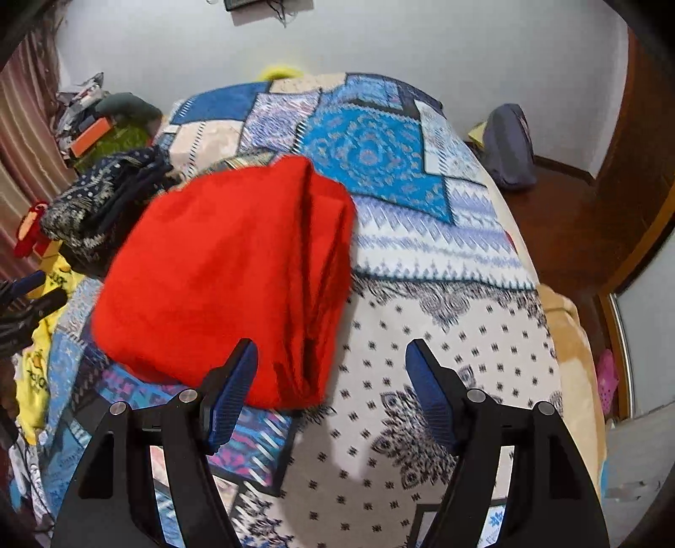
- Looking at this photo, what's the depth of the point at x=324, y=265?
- The depth is 20 centimetres.
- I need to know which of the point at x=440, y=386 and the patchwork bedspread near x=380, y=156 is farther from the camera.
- Looks like the patchwork bedspread near x=380, y=156.
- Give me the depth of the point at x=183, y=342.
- Approximately 16 centimetres.
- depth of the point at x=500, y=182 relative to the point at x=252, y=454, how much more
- That's about 85 centimetres.
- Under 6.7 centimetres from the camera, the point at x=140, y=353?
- no
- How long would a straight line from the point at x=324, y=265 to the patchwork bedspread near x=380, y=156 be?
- Roughly 29 centimetres in a straight line.
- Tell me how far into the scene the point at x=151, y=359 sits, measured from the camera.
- The camera is 15 centimetres from the point at x=151, y=359.
